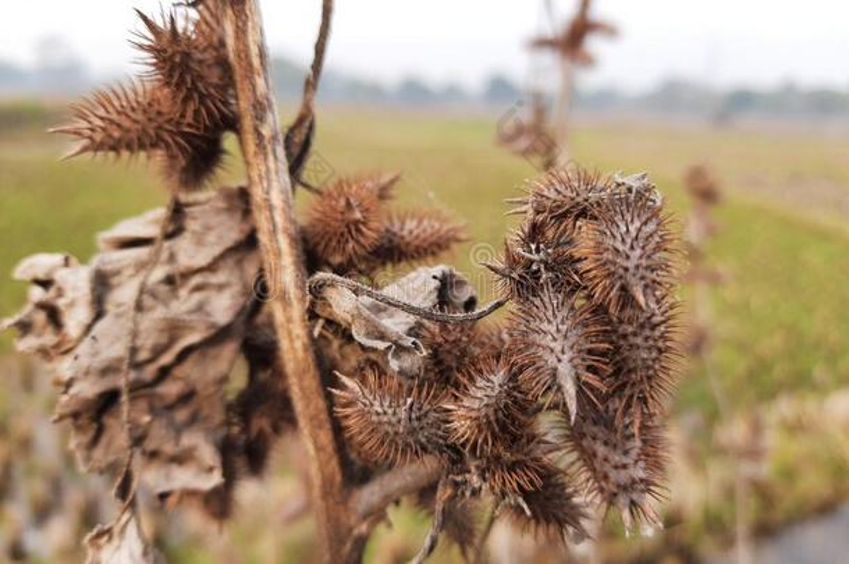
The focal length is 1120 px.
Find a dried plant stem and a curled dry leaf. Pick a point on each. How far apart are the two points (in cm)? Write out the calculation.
Dried plant stem: at (402, 304), depth ≈ 20.8 cm
Curled dry leaf: at (393, 319), depth ≈ 21.9 cm
Difference in the image plane ≈ 0.4 cm
Depth difference = 21.9 − 20.8 = 1.1 cm
Distance = √(difference in the image plane² + depth difference²) = √(0.4² + 1.1²) = 1.2 cm
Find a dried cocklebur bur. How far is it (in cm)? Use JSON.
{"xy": [558, 347], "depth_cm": 19.5}
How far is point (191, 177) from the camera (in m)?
0.238
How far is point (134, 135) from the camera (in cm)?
22.4
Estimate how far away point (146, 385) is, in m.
0.243
